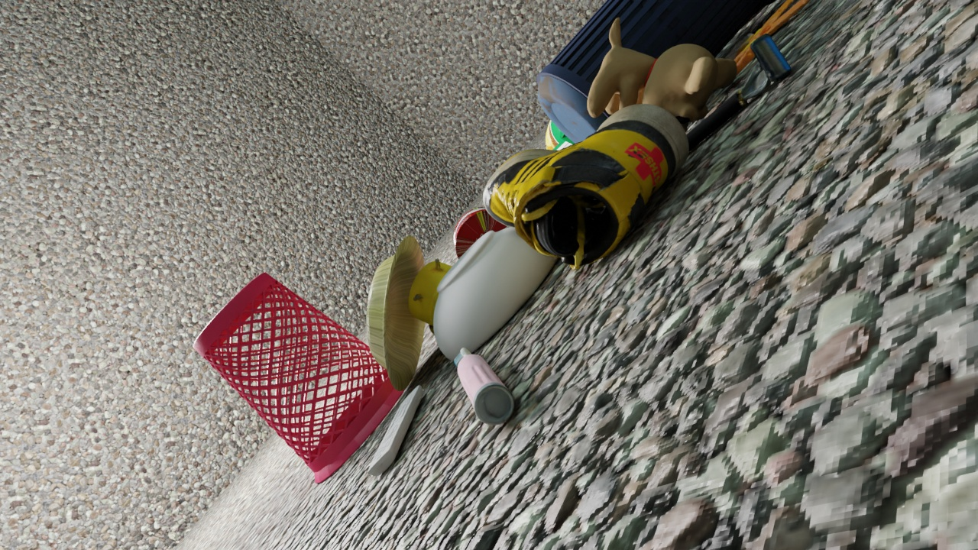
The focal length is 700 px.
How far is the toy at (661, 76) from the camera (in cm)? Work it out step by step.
Opposite edges: (608, 34), (735, 78)
Actual size across the view ≈ 11.8 cm
Size in the image = √((735 - 608)² + (78 - 34)²) = 134 px
Depth = focal length · actual size / size in the image = 700 · 11.8 / 134 = 61.6 cm
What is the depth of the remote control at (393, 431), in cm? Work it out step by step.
Opposite edges: (420, 386), (374, 476)
Actual size across the view ≈ 9.7 cm
Size in the image = √((420 - 374)² + (476 - 386)²) = 101 px
Depth = focal length · actual size / size in the image = 700 · 9.7 / 101 = 67.2 cm
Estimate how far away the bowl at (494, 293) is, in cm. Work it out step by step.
Opposite edges: (529, 246), (437, 345)
Actual size across the view ≈ 14.4 cm
Size in the image = √((529 - 437)² + (345 - 246)²) = 135 px
Depth = focal length · actual size / size in the image = 700 · 14.4 / 135 = 74.7 cm
